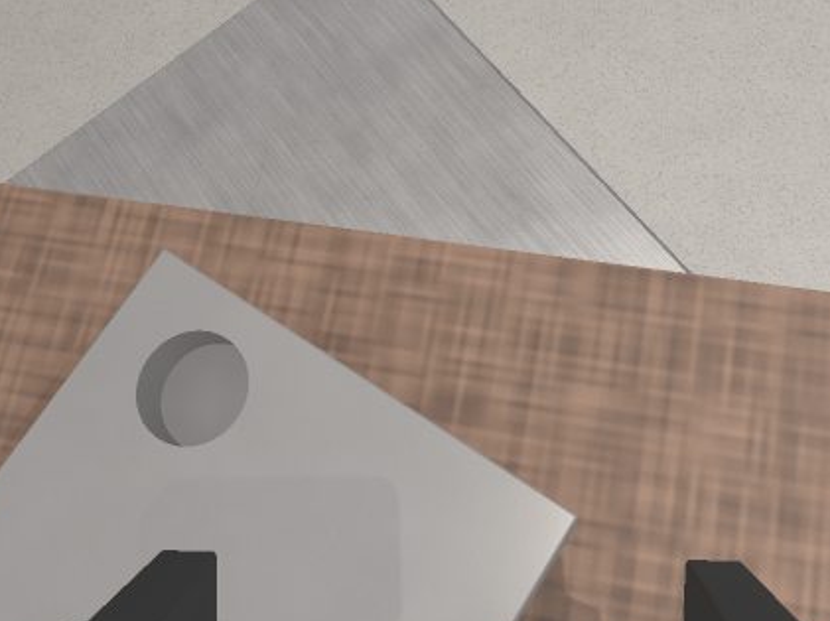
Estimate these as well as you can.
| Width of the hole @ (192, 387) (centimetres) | 3.0 centimeters |
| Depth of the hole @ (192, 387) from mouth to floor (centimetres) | 1.4 centimeters |
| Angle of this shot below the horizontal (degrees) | 71° |
